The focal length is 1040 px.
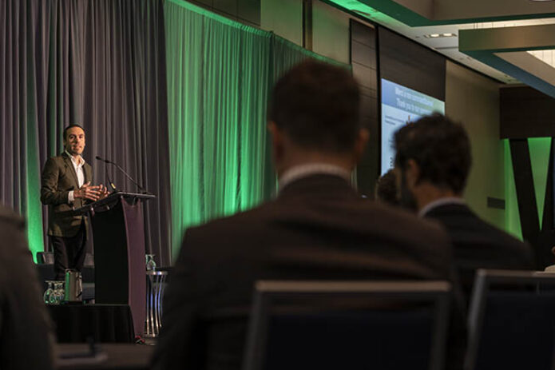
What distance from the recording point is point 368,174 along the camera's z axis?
1504 cm

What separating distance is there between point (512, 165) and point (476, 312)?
67.0 feet

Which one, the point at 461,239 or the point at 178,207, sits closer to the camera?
the point at 461,239

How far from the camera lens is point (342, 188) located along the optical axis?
5.40ft

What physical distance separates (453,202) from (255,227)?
3.22 ft

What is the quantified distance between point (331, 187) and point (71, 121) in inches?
302

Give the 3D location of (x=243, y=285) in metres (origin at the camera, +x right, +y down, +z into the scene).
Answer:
(-0.05, 0.15, 1.53)

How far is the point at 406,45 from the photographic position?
1624 centimetres

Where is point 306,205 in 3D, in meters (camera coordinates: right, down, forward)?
(0.04, 0.03, 1.59)

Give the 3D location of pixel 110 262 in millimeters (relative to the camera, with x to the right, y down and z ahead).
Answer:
(-931, 432, 5792)

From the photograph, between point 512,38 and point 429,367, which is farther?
point 512,38

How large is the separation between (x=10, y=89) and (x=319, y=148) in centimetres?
703

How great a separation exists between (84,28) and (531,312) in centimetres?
763

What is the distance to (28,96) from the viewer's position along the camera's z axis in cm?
861

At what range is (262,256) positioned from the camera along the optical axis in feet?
5.06

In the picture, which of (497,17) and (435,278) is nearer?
(435,278)

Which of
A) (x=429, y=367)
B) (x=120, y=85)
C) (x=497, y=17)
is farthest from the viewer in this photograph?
(x=497, y=17)

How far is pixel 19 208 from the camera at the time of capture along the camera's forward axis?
27.4 ft

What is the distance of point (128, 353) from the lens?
7.60 ft

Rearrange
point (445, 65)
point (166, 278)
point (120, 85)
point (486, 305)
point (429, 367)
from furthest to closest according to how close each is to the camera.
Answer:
point (445, 65), point (120, 85), point (166, 278), point (486, 305), point (429, 367)

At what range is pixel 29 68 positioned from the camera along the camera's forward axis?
8.60 m

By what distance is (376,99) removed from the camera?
15.0 meters

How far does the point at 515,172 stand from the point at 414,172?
65.7 feet
